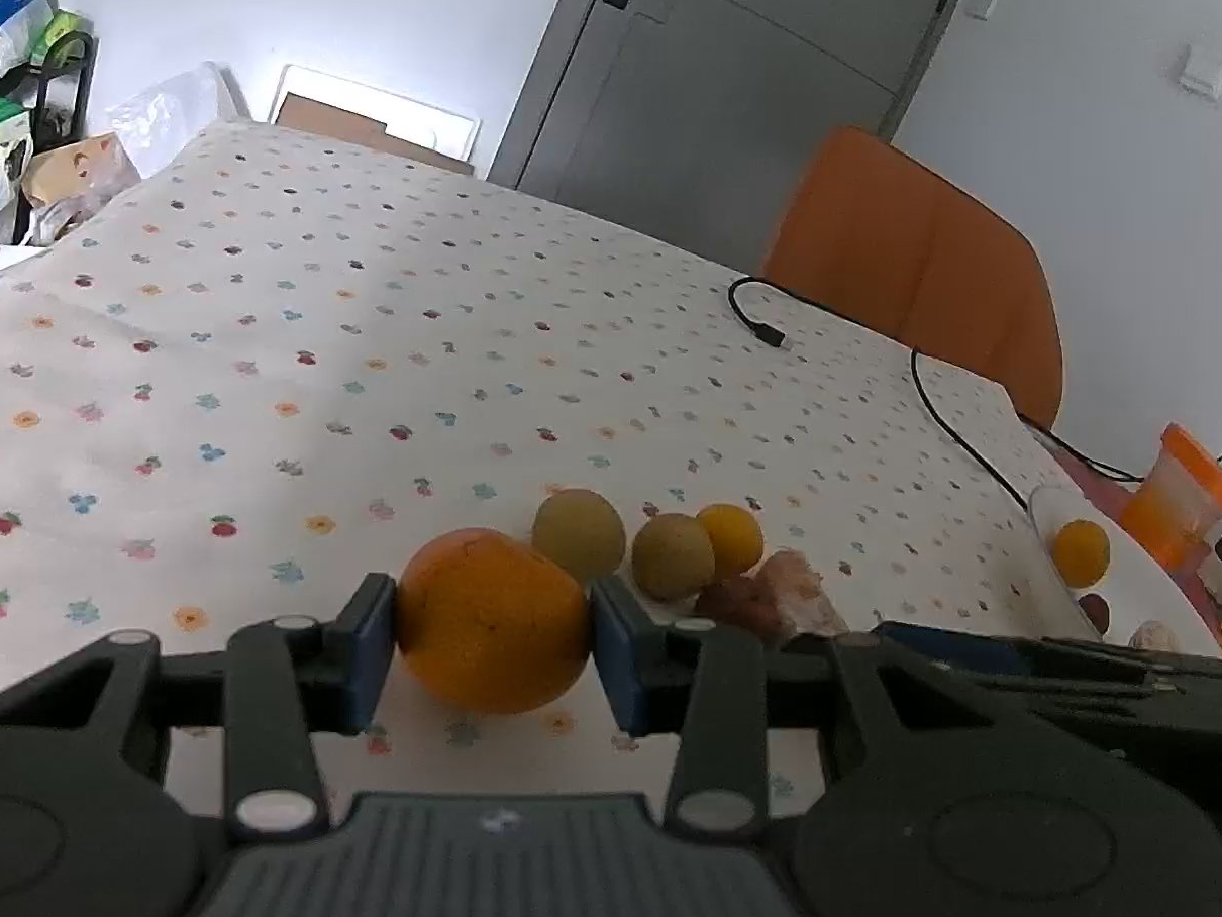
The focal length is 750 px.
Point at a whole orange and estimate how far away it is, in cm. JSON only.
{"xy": [492, 624], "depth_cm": 13.3}
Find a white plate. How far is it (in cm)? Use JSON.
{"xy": [1137, 588], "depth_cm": 32.8}
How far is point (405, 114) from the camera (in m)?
1.561
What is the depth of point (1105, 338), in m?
0.929
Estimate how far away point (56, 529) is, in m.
0.156
